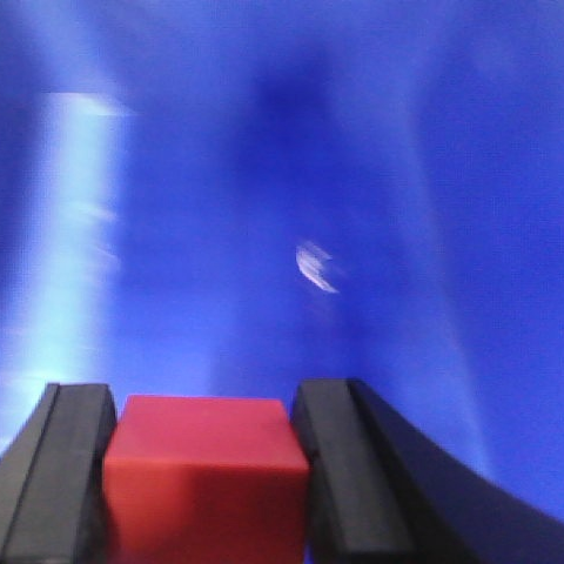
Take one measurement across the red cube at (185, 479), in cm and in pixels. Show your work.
Actual span ≈ 3.1 cm
Edges: (103, 479), (307, 479)
Span in pixels = 307 − 103 = 204 px
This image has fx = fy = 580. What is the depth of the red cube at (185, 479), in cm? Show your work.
Depth = focal length × actual span / span in pixels = 580 × 3.1 / 204 = 8.8 cm
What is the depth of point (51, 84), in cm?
42.0
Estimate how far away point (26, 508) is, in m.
0.077
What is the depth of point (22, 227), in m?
0.385
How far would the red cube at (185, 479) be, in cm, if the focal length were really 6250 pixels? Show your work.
Depth = focal length × actual span / span in pixels = 6250 × 3.1 / 204 = 95.0 cm
